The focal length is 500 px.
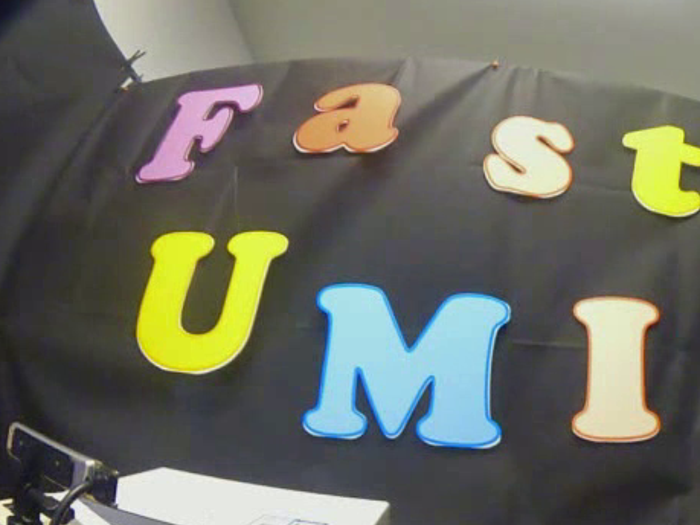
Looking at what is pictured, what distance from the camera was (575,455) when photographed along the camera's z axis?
70.0 centimetres

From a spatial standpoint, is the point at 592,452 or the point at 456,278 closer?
the point at 592,452

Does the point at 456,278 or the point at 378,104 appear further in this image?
the point at 378,104

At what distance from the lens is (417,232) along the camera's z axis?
93.9 cm

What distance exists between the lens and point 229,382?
0.888 meters

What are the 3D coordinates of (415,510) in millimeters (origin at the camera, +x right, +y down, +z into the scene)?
(82, 466, 728)

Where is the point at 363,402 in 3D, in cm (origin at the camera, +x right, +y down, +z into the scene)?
(1.7, 26.8, 82.4)

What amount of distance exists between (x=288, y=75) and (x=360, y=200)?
498 millimetres

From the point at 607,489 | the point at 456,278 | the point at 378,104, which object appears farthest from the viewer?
the point at 378,104

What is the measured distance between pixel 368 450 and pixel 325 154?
0.677 metres

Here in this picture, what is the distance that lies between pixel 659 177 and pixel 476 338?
57.3cm

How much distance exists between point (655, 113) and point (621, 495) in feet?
3.281

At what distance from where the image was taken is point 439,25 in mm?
1551

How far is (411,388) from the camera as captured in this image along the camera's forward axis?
81.6cm

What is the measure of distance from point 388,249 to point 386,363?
243mm

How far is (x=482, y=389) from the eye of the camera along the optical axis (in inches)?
31.06

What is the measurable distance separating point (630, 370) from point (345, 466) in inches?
21.74

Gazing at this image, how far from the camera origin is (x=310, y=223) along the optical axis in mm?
986

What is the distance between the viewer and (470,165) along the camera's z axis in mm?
988

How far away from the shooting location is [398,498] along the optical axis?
2.439 feet

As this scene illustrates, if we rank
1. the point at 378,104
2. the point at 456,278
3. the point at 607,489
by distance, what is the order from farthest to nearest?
the point at 378,104
the point at 456,278
the point at 607,489

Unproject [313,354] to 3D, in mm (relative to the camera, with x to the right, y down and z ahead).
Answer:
(-69, 180, 876)
